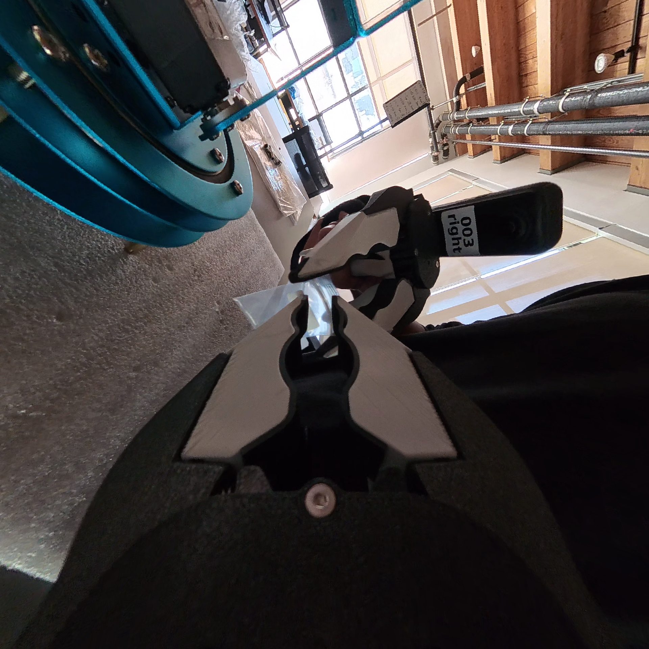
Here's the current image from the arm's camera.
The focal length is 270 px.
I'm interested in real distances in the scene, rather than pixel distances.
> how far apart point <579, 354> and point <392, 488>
273mm
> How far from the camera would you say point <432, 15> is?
3988mm
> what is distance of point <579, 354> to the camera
236mm
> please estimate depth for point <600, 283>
306mm
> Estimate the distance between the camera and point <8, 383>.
91mm
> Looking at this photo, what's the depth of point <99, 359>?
118mm
